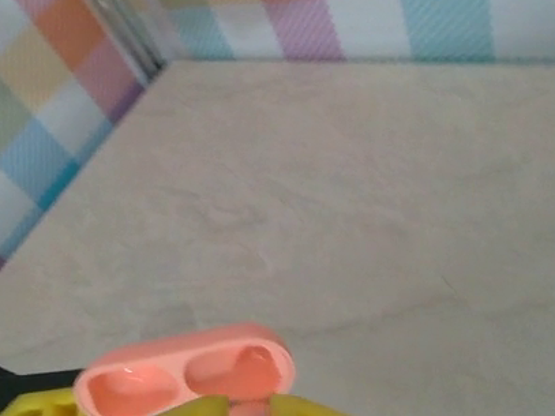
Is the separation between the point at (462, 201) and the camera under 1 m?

yes

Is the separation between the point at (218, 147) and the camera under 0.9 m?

yes

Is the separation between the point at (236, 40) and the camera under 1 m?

yes

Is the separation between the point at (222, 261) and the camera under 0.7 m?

yes

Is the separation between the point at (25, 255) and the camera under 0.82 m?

yes

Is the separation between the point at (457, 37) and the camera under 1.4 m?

yes

